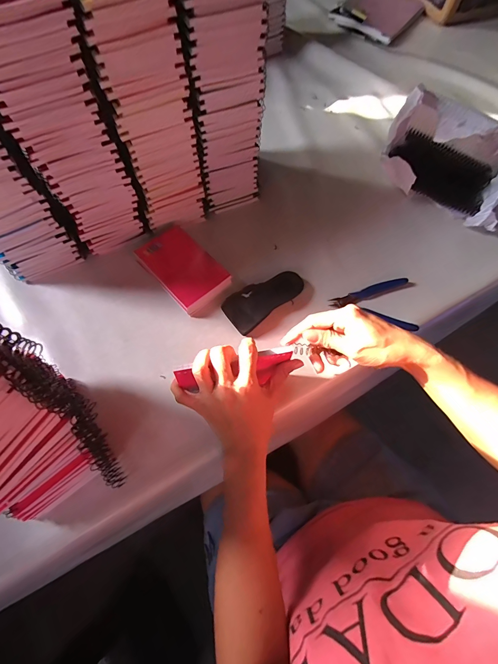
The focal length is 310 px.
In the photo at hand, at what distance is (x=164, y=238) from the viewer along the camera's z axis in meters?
0.47

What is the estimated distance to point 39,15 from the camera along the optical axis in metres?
0.26

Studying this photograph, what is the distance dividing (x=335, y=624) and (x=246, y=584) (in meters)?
0.08

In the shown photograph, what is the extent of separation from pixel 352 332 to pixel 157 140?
13.08 inches

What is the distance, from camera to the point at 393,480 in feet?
1.57

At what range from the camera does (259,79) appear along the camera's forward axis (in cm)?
37.9

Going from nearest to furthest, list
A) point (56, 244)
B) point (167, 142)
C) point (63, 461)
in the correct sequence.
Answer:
point (63, 461) < point (167, 142) < point (56, 244)

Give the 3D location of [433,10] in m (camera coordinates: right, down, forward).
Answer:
(0.455, -0.792, 0.764)

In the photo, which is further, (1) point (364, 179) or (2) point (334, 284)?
(1) point (364, 179)

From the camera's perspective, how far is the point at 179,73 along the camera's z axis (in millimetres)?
336

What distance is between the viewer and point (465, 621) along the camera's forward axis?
0.21 metres

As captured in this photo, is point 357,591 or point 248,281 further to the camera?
point 248,281

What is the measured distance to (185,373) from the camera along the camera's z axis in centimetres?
33.3

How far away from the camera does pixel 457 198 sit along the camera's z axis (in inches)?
21.30

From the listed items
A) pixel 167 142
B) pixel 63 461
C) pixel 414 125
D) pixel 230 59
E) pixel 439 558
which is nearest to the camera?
pixel 439 558

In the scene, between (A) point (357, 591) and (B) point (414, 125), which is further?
(B) point (414, 125)

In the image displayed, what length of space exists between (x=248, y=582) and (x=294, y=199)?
522 mm

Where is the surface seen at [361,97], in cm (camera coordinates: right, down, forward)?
(23.3, -48.5, 64.3)

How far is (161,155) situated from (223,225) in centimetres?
13.9

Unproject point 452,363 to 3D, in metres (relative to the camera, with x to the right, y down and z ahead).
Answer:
(0.206, 0.032, 0.314)

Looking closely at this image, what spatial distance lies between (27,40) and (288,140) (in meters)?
0.45

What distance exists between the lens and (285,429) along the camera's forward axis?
395 mm

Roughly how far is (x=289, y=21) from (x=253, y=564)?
114.7 cm
